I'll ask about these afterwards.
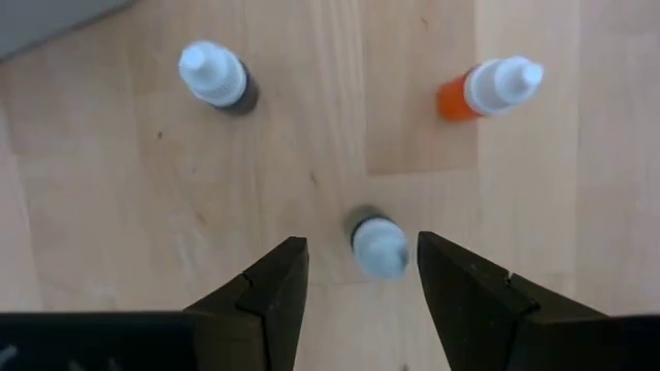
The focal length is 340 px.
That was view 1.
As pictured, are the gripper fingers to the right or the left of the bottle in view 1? right
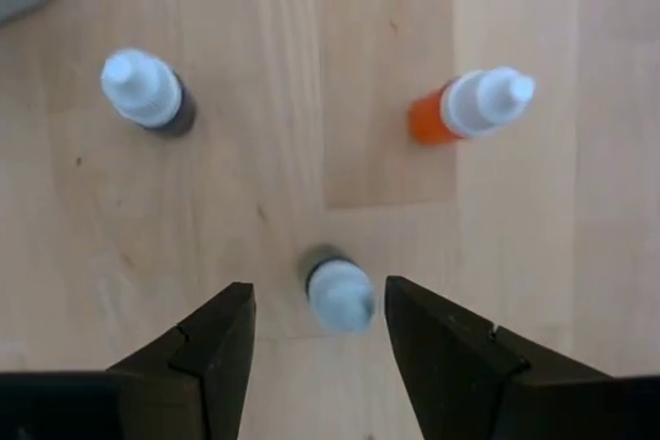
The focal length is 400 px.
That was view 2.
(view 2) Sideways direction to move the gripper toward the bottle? left
